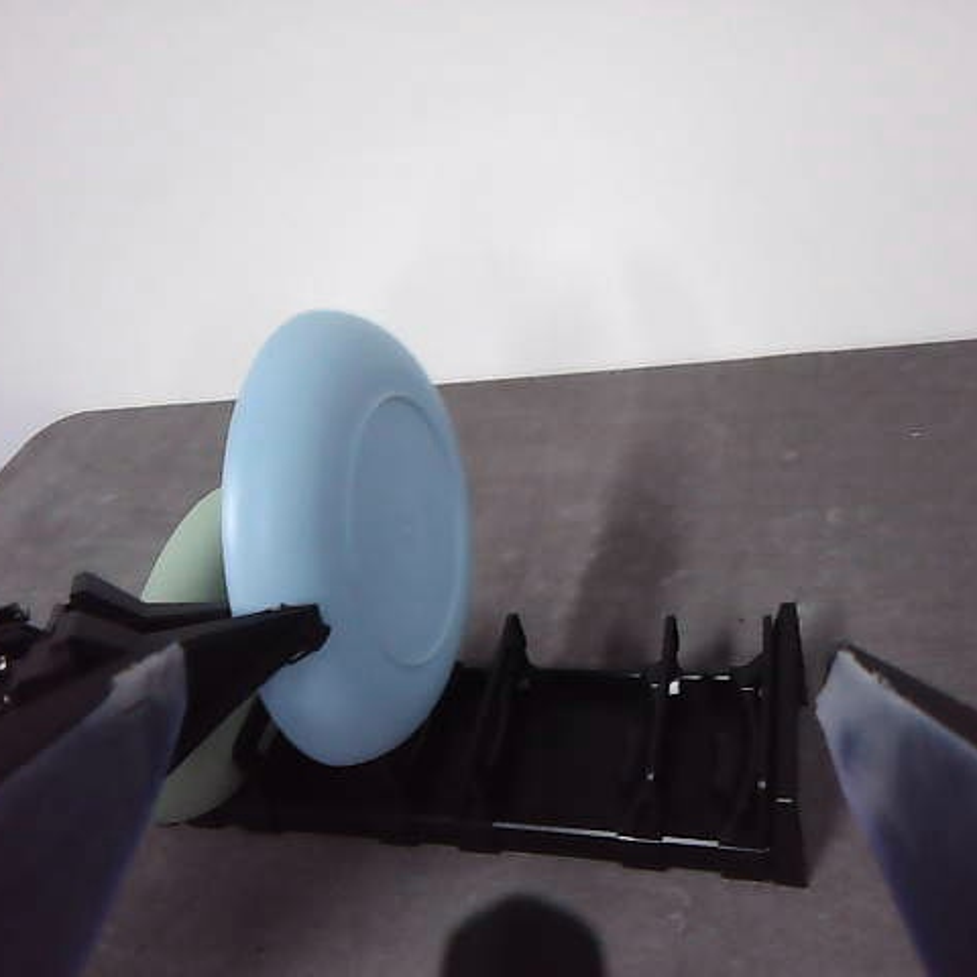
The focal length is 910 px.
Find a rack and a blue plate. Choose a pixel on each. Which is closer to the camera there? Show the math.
Rack: pixel (656, 782), depth: about 47.2 cm
Blue plate: pixel (353, 534), depth: about 38.8 cm
Compare the depths: 38.8 < 47.2
Closer to the camera: blue plate
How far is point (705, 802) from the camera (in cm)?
49.9
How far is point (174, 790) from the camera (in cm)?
49.2
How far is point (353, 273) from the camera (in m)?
0.856
